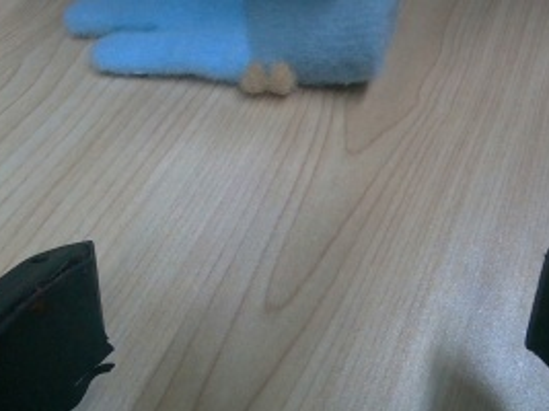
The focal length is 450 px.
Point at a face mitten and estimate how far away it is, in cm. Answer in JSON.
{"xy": [268, 46], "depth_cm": 14.6}
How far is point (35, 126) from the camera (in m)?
0.150
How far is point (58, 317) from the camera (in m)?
0.072
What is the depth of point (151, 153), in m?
0.143
